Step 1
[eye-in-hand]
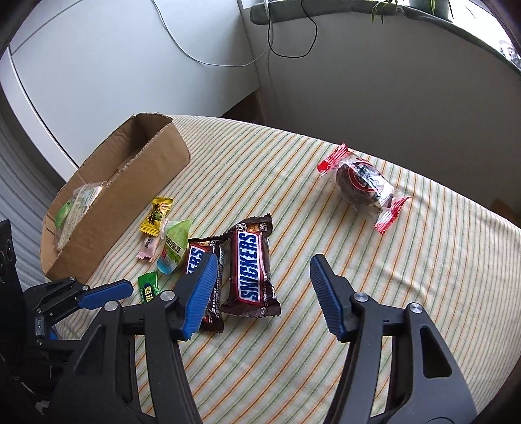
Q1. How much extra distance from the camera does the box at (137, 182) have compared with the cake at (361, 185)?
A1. 4.8 cm.

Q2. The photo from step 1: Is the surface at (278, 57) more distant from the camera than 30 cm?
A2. Yes.

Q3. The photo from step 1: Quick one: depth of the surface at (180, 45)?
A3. 35.1 cm.

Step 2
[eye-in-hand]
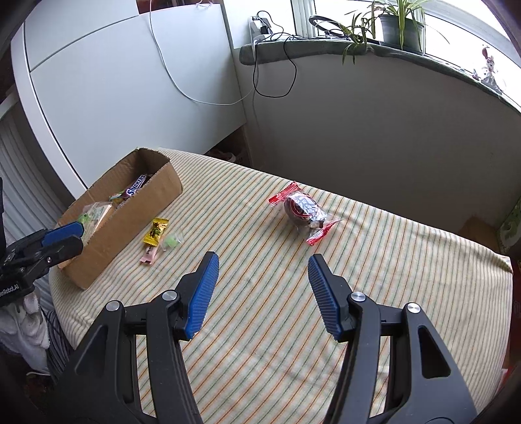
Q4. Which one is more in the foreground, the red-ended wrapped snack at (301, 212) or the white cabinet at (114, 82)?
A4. The red-ended wrapped snack.

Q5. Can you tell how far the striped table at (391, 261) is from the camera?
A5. 18.5 cm.

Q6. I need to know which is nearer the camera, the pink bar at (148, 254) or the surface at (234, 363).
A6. The surface at (234, 363).

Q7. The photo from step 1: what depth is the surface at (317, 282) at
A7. 10.4 cm.

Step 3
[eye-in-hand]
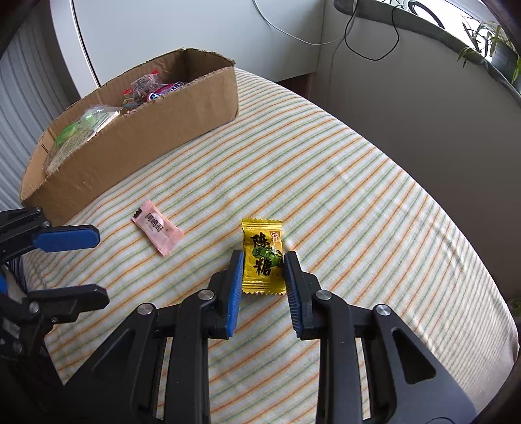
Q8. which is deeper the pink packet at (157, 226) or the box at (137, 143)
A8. The box.

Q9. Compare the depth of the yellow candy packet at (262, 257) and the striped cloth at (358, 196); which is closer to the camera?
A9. The yellow candy packet.

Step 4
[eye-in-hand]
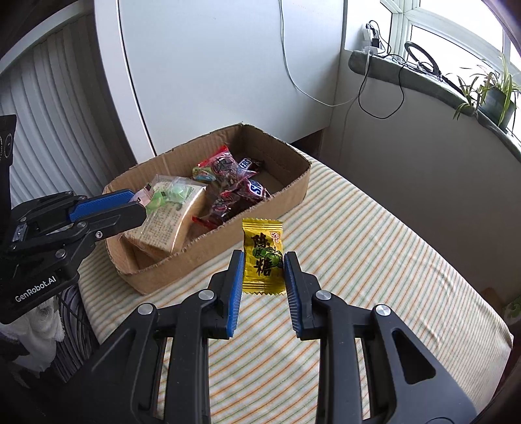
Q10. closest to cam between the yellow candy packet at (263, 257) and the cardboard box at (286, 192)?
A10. The yellow candy packet.

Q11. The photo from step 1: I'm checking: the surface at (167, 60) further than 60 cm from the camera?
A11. No.

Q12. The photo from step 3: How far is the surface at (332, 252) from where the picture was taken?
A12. 13.0 cm.

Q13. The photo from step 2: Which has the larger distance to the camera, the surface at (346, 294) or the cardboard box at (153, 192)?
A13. The cardboard box at (153, 192).

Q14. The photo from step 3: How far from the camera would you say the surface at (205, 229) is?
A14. 14.1 cm.

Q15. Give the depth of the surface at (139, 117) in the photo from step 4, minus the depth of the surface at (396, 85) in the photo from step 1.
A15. -8.0 cm.

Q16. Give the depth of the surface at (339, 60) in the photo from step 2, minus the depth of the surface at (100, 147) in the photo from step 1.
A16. 15.5 cm.

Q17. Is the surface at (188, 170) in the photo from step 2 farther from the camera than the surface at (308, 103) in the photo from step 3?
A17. Yes.

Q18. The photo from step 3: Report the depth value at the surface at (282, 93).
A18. 23.5 cm.

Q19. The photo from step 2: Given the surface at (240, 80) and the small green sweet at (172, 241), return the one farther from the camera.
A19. The surface at (240, 80).

